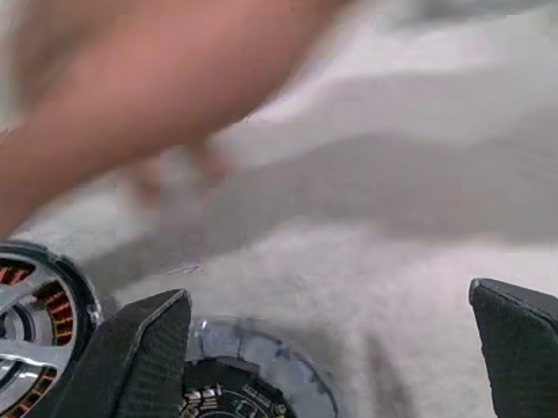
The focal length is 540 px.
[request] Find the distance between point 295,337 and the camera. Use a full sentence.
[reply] The estimated depth of point 295,337 from the camera is 6.8 inches.
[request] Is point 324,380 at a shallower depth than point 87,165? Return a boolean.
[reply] false
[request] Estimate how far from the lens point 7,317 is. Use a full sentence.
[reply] The range from the camera to point 7,317 is 6.4 inches.
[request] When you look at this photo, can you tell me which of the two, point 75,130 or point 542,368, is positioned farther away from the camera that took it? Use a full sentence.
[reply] In terms of distance to the camera, between point 75,130 and point 542,368 the larger belongs to point 75,130.
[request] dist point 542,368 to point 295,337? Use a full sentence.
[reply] Point 542,368 and point 295,337 sit about 4.2 inches from each other.
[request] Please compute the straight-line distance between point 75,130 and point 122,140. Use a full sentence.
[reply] The estimated distance from point 122,140 to point 75,130 is 0.4 inches.
